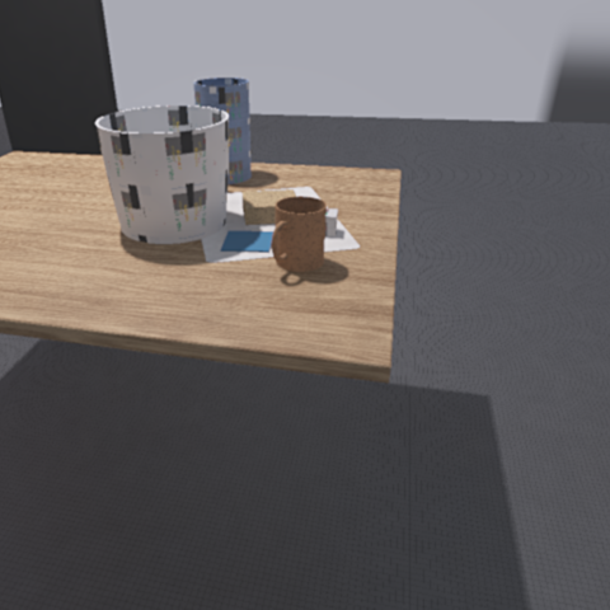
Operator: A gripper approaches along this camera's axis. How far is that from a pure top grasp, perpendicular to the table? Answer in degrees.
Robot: ~60 deg
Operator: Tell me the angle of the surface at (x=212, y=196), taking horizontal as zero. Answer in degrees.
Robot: ~85 deg
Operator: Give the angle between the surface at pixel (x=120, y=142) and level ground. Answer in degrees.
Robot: ~89 deg
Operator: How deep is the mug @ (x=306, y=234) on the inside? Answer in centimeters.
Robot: ~10.1 cm
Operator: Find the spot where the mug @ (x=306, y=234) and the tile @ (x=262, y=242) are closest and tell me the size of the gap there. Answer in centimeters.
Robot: ~2.2 cm
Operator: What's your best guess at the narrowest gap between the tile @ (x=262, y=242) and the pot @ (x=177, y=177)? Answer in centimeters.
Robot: ~2.0 cm
